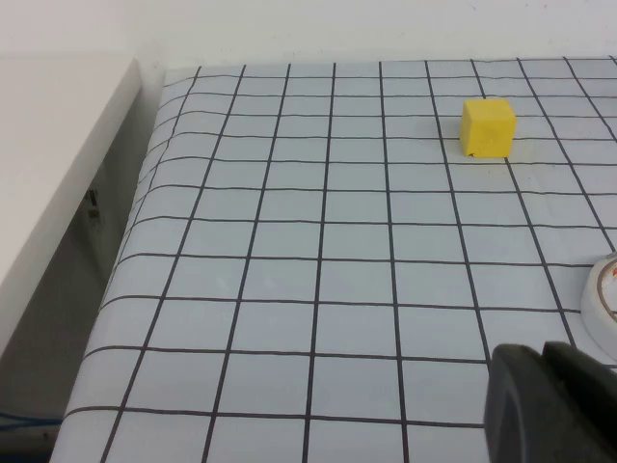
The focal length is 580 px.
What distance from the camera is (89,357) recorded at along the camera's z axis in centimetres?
32.4

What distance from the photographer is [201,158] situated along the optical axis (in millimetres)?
470

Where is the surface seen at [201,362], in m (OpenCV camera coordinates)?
(-0.058, 0.067, 0.316)

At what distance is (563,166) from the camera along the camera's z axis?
17.80 inches

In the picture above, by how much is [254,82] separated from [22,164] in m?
0.23

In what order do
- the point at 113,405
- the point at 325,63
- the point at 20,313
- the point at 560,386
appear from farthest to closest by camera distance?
the point at 325,63, the point at 20,313, the point at 113,405, the point at 560,386

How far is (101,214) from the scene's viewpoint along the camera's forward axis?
635 mm

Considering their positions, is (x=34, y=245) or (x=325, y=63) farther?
(x=325, y=63)

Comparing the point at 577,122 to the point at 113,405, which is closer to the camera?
the point at 113,405

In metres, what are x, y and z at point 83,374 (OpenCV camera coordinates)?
(-0.121, 0.073, 0.316)

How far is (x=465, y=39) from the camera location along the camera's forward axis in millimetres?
595

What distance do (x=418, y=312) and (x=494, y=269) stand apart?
0.06 m

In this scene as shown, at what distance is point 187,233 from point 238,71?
25.6 centimetres

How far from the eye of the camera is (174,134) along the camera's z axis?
50.5 centimetres

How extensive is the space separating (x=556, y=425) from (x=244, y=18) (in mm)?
562

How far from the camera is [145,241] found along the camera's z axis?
396mm

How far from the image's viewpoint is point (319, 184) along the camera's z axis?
440 millimetres

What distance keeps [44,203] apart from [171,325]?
14.7 centimetres

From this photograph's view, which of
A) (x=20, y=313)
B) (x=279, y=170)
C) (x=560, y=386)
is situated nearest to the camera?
(x=560, y=386)

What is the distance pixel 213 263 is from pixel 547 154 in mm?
276

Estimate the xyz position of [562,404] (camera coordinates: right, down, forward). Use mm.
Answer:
(38, 25, 89)

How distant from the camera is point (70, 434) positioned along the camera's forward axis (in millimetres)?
285

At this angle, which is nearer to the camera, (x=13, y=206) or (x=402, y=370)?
(x=402, y=370)
